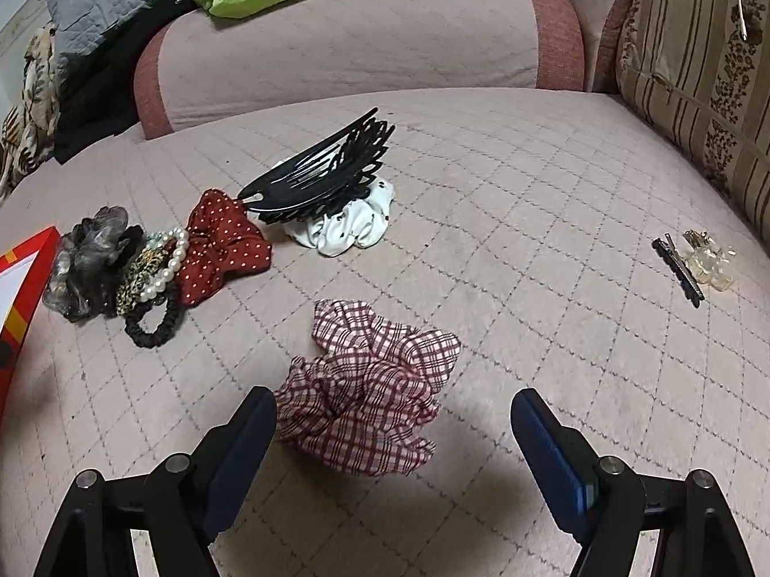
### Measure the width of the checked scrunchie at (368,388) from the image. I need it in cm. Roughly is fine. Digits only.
7

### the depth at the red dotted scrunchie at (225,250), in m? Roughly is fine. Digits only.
0.22

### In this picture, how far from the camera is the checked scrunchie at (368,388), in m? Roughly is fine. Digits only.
0.14

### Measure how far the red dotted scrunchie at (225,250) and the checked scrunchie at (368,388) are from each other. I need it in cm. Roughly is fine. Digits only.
15

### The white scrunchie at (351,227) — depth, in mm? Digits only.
230

